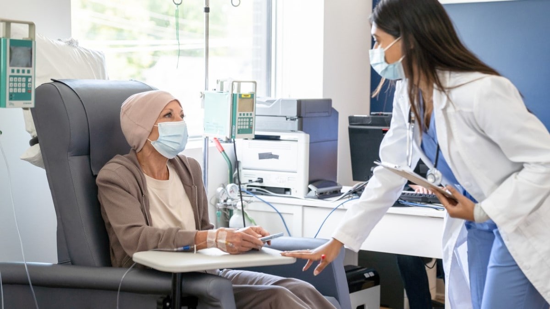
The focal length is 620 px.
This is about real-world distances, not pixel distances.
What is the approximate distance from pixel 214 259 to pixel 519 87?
3220mm

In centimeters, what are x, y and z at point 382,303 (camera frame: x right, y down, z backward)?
(59, 82, -342)

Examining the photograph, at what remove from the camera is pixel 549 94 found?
13.4 ft

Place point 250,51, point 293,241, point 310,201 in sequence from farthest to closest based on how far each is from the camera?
1. point 250,51
2. point 310,201
3. point 293,241

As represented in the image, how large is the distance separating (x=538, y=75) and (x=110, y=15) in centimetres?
280

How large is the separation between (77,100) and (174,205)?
1.51 ft

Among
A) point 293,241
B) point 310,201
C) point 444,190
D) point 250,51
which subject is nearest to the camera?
point 444,190

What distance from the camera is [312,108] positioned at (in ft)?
9.58

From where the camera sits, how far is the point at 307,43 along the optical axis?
3.85m

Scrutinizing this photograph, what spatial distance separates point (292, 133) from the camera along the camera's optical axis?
9.41 feet

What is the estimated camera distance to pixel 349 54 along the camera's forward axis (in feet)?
13.7

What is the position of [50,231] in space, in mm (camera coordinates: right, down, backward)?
(-814, 279, -2258)

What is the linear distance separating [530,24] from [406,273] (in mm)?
2162

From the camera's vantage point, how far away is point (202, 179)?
2.42 m

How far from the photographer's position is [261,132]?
9.77ft

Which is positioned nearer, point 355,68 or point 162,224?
point 162,224

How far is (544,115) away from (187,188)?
2882mm

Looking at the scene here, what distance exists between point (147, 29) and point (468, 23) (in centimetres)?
234

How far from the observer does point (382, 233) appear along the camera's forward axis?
2.67 m

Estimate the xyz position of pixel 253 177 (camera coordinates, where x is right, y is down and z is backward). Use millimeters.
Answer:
(-105, 113, -3020)

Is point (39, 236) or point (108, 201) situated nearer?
point (108, 201)

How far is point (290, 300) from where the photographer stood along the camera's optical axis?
1854 mm

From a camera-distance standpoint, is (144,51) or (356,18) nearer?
(144,51)
